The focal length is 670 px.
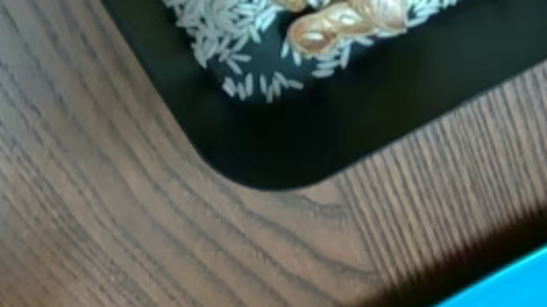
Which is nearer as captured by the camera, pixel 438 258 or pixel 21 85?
pixel 21 85

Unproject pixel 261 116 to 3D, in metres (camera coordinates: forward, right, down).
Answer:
(0.200, -0.004, -0.011)

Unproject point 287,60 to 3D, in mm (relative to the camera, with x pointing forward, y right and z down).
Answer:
(197, 4, -27)

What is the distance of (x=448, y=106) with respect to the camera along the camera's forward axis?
0.173 m

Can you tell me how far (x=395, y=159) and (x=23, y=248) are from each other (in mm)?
123

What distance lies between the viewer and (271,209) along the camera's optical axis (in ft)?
0.719

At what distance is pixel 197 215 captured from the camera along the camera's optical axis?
0.216 meters

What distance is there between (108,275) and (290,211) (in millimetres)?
65

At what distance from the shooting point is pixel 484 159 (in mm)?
223

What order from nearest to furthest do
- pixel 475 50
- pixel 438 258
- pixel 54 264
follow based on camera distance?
pixel 475 50 → pixel 54 264 → pixel 438 258

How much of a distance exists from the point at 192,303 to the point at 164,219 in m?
0.035

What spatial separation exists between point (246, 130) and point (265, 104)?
0.011 m

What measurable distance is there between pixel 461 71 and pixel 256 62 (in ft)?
0.184

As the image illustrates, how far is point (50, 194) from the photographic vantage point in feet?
0.675

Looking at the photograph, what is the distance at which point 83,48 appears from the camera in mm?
190

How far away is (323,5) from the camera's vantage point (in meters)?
0.191

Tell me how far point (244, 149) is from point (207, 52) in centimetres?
3.0

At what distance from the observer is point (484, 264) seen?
240 millimetres

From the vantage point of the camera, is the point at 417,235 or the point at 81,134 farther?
the point at 417,235

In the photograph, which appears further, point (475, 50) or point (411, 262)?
point (411, 262)

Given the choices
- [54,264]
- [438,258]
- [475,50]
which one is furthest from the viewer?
[438,258]

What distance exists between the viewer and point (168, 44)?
0.187 meters

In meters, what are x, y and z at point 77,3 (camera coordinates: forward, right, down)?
(0.185, -0.055, -0.042)
